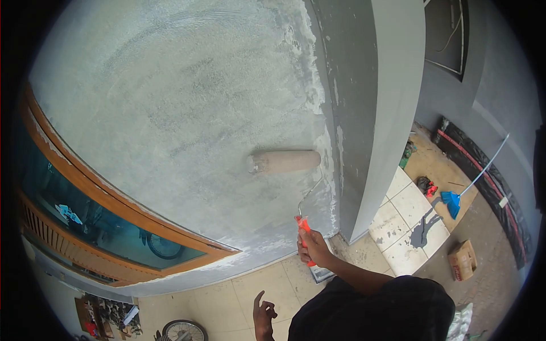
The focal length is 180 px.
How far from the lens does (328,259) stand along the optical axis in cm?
42.1

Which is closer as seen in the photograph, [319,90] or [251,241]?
[319,90]

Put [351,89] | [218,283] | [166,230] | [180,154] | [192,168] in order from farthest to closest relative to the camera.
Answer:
[218,283] > [166,230] > [192,168] > [180,154] > [351,89]

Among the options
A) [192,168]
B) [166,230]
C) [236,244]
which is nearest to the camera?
[192,168]

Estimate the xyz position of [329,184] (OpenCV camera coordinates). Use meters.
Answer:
(0.220, 0.072, 0.766)

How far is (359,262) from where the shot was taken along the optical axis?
1263 mm

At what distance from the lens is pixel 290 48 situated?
0.30 metres

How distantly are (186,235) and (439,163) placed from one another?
250.7 cm

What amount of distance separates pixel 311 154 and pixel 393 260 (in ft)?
4.75

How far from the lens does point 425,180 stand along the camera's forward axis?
1.40m

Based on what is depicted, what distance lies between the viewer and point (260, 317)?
39.0cm

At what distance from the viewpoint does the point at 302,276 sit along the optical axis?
1.33 meters

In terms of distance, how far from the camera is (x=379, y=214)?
1.47 meters

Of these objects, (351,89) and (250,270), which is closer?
(351,89)

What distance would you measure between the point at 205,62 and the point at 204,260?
1079 millimetres

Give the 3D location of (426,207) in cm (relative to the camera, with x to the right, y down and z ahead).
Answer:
(151.5, 39.7, 131.3)

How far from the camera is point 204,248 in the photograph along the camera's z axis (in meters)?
0.77

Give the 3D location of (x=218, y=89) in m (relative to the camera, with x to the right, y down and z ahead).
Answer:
(-0.127, -0.162, 0.316)

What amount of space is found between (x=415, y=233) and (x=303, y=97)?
170.1cm

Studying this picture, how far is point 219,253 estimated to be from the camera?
89.3cm

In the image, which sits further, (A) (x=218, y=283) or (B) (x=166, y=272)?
(A) (x=218, y=283)

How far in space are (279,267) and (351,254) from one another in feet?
2.15

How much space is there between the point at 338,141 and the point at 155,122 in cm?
52.0
